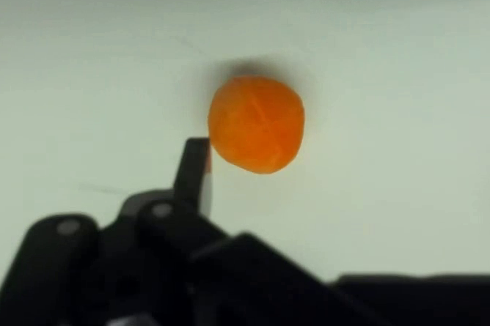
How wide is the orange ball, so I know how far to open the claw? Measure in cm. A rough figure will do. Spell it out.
Five centimetres.

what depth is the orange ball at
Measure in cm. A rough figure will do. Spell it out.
Twenty-nine centimetres.

